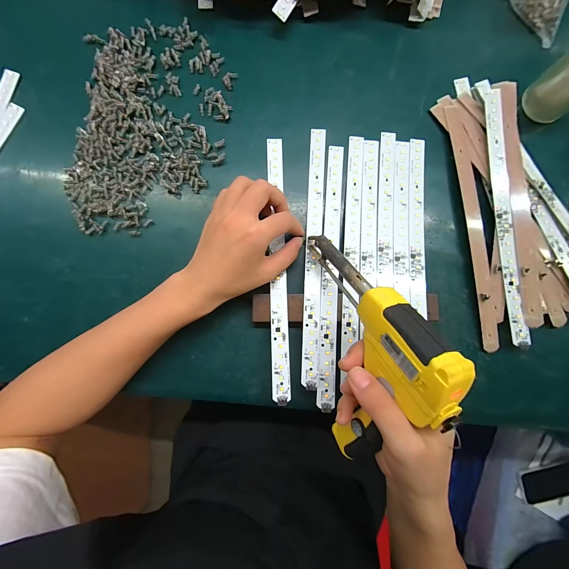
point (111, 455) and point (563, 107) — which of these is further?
point (111, 455)

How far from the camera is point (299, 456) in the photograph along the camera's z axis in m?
0.35

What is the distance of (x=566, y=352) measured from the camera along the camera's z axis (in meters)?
0.31

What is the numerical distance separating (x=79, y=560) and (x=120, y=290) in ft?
0.70

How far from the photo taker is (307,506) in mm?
276

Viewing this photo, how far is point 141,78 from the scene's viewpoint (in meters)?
0.31

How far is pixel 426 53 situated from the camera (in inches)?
13.20

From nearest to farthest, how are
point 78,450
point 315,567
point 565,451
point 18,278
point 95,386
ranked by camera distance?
1. point 315,567
2. point 95,386
3. point 18,278
4. point 78,450
5. point 565,451

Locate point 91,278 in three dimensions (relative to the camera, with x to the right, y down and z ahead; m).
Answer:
(-0.208, -0.006, 0.296)

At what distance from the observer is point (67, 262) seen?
294 mm

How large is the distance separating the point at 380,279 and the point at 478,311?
11.9cm

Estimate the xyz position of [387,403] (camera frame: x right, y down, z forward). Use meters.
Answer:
(0.067, 0.078, 0.177)

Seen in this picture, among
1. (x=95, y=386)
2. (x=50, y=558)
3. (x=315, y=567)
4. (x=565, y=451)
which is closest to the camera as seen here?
(x=50, y=558)

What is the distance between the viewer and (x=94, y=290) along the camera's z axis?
29.5 centimetres

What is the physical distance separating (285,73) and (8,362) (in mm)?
450

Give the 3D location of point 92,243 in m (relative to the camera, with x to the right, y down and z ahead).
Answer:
(-0.210, -0.045, 0.299)

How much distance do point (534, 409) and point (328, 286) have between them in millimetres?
264

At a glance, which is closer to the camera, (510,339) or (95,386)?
(95,386)

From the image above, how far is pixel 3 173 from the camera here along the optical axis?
301 mm

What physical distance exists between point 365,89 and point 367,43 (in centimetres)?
5.6

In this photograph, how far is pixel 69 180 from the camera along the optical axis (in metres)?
0.30

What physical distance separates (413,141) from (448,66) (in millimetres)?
112

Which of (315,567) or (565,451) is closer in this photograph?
(315,567)
